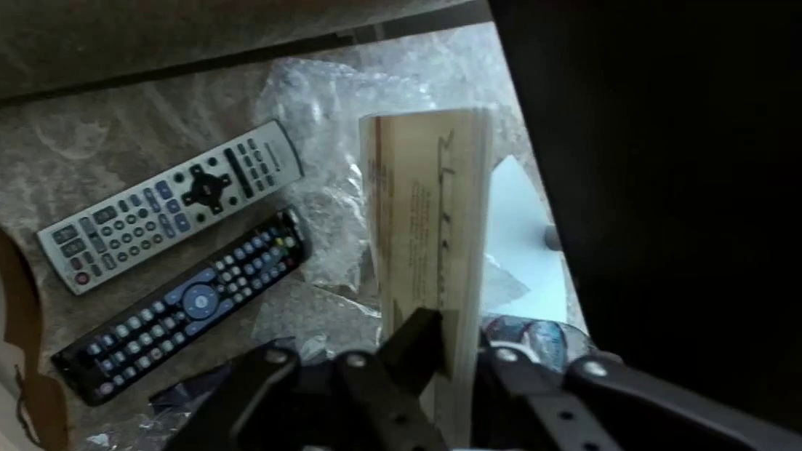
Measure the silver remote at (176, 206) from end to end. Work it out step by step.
Actual size ≈ 19.1 cm
Opposite edges: (53, 265), (294, 150)
Apparent size = √((294 - 53)² + (265 - 150)²) = 267 px
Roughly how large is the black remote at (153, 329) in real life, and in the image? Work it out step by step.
Actual size ≈ 20.1 cm
Opposite edges: (69, 385), (304, 231)
Apparent size = √((304 - 69)² + (385 - 231)²) = 281 px
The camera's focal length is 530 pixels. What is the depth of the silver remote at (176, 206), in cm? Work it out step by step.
Distance = focal length · actual size / apparent size = 530 · 19.1 / 267 = 37.9 cm
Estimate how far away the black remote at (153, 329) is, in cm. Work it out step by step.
Distance = focal length · actual size / apparent size = 530 · 20.1 / 281 = 37.9 cm
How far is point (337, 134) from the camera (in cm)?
43.9
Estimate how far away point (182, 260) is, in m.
0.403
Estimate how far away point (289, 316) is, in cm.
44.7
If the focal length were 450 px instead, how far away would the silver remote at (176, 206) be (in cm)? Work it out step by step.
Distance = focal length · actual size / apparent size = 450 · 19.1 / 267 = 32.2 cm
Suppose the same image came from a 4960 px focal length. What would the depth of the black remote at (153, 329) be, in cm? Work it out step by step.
Distance = focal length · actual size / apparent size = 4960 · 20.1 / 281 = 354.8 cm
